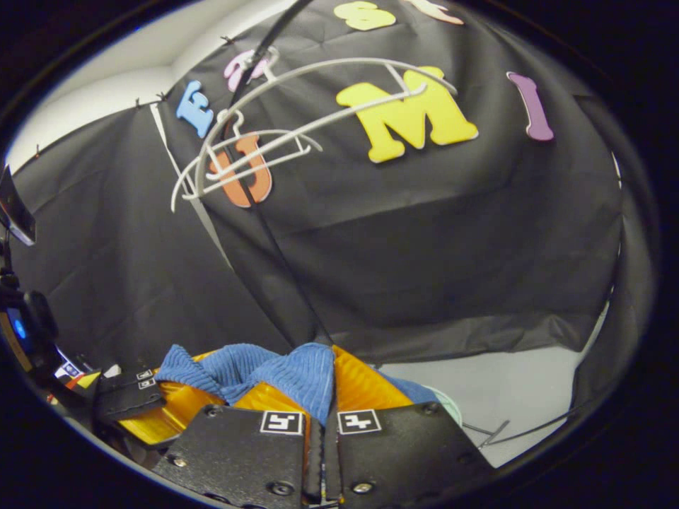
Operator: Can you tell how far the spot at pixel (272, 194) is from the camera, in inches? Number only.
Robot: 31.5
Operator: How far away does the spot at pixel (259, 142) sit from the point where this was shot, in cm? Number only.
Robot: 70.5
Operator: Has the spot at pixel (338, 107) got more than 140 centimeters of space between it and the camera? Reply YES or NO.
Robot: NO
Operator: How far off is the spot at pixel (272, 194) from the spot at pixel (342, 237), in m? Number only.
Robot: 0.321
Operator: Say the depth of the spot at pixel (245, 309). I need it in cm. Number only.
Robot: 101.0
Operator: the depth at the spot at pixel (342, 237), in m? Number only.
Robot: 0.798
